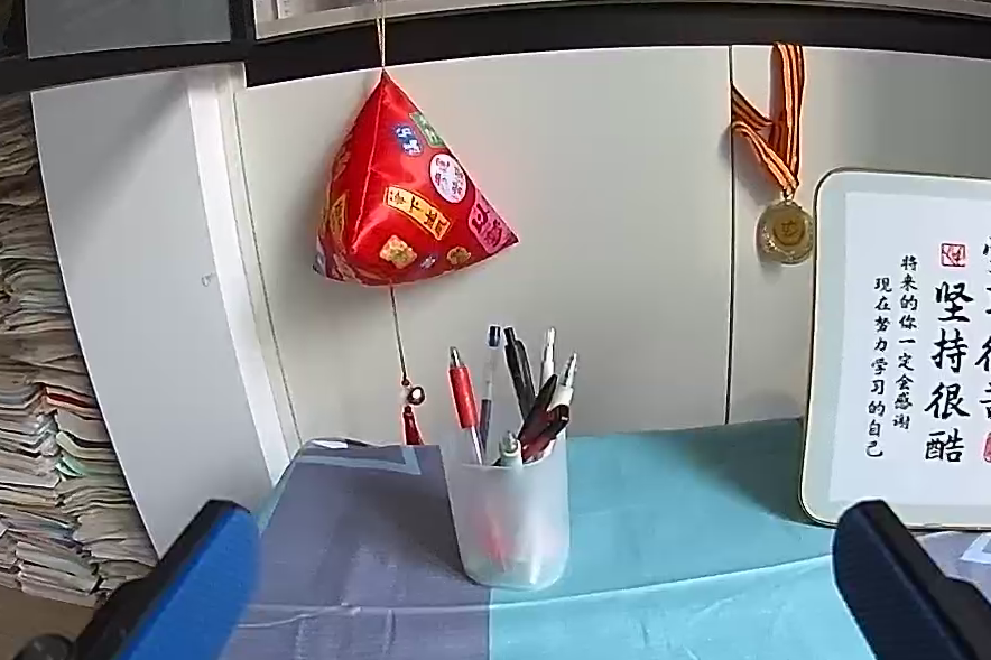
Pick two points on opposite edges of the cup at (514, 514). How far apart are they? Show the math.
Physical span ≈ 6.7 cm
Edge pixels: (453, 516), (568, 513)
Apparent span = √((568 − 453)² + (516 − 513)²) = 115 px
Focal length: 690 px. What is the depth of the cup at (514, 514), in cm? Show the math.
Depth = focal length × physical span ÷ apparent span = 690 × 6.7 ÷ 115 = 40.2 cm
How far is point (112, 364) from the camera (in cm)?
70.0
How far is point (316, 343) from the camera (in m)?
0.754
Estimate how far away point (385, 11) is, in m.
0.642
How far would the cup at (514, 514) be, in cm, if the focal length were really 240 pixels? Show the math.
Depth = focal length × physical span ÷ apparent span = 240 × 6.7 ÷ 115 = 14.0 cm
